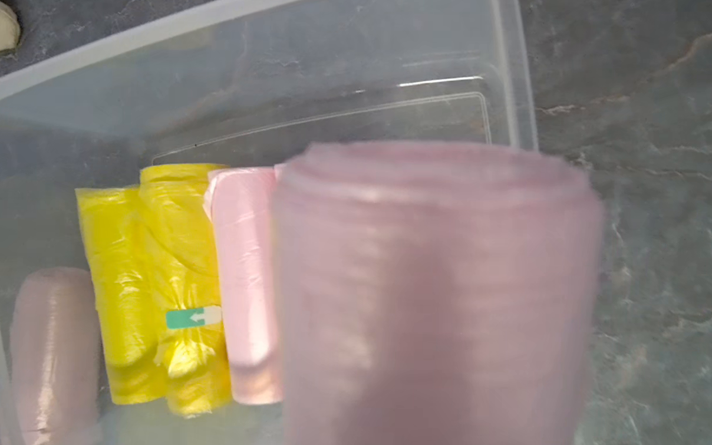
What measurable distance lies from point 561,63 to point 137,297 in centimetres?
26.4

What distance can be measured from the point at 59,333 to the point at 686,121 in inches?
15.45

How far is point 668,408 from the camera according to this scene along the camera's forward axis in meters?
0.176

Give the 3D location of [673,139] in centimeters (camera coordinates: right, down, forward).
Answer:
(15.2, -3.7, 17.2)

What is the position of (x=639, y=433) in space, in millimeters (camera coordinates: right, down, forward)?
(148, 103, 182)

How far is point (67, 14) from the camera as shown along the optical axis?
33.5 centimetres

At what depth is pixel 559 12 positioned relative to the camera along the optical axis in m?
0.191

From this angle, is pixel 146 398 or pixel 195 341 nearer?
pixel 195 341

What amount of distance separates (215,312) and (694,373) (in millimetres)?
255

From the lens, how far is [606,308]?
7.35 inches

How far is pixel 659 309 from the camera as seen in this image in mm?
176

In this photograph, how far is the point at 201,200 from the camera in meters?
0.234

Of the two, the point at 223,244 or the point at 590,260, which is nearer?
the point at 590,260

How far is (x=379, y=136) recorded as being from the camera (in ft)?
0.770

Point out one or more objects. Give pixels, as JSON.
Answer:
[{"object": "clear storage box", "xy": [216, 24]}]

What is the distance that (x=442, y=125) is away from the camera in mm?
218

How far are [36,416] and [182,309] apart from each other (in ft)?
0.522

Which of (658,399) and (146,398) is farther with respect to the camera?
(146,398)
